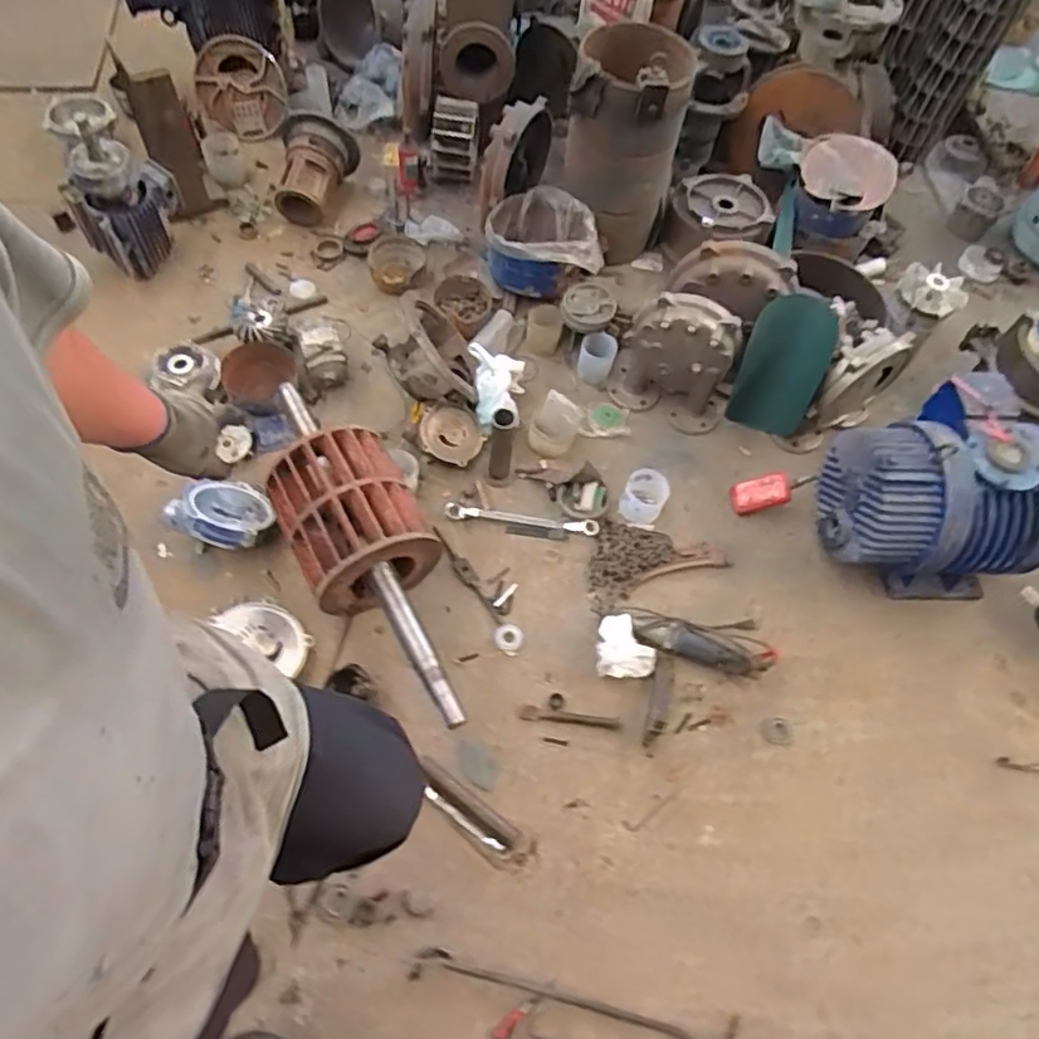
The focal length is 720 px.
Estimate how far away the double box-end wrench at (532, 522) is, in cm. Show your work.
Opposite edges: (444, 510), (600, 529)
Actual span across the view: about 38.2 cm
Span in pixels = sqrt((600 - 444)^2 + (529 - 510)^2) = 157 px
Depth = focal length * actual span / span in pixels = 720 * 38.2 / 157 = 175.2 cm
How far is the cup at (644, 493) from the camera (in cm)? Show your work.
Opposite edges: (644, 468), (644, 526)
Actual span across the view: about 14.2 cm
Span in pixels = 526 - 468 = 58 px
Depth = focal length * actual span / span in pixels = 720 * 14.2 / 58 = 176.3 cm
